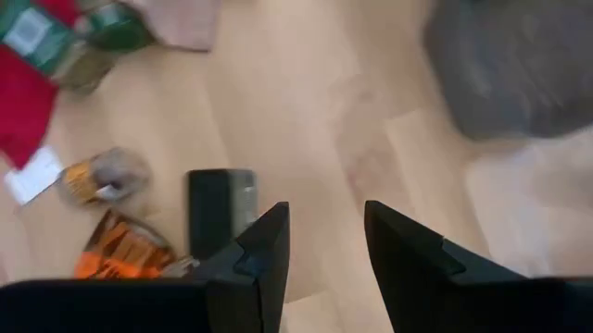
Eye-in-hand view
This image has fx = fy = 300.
[INFO] the dark box @ (220, 198) L/R: left
[INFO] the dark box @ (220, 198) observed depth (cm): 19.0
